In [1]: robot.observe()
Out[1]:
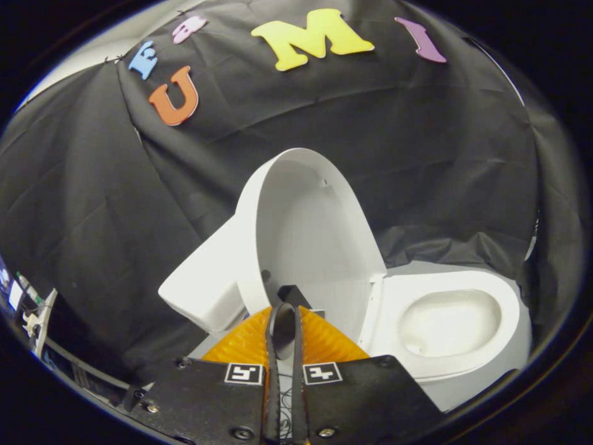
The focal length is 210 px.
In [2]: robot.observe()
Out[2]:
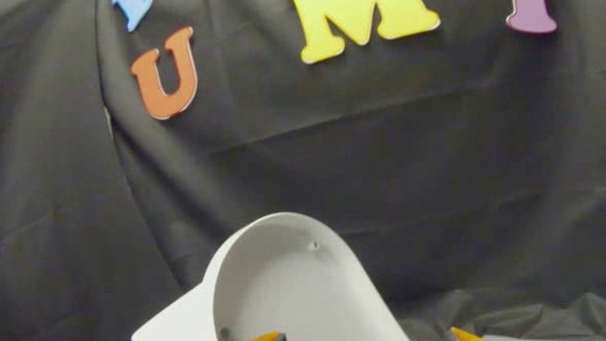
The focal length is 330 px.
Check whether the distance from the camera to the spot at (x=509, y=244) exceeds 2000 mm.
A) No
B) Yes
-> A
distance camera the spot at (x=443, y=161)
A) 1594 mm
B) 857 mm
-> B
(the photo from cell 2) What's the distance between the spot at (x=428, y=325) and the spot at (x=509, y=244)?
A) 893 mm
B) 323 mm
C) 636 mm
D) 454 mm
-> D
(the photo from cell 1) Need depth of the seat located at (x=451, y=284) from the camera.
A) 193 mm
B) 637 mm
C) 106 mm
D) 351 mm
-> D
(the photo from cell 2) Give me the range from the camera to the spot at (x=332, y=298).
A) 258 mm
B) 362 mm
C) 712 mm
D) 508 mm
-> D
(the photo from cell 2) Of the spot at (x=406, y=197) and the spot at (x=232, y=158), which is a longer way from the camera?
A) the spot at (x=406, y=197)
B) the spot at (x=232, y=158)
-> B
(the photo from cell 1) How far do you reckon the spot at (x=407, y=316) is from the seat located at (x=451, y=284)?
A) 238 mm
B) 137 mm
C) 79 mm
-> B
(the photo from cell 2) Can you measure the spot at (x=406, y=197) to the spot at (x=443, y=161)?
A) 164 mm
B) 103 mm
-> A
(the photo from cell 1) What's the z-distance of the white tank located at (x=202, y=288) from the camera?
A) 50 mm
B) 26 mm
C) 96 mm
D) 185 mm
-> D
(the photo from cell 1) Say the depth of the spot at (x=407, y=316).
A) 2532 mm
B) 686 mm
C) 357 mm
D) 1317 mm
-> C
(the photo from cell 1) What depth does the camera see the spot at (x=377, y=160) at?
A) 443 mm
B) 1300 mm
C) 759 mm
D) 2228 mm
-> C
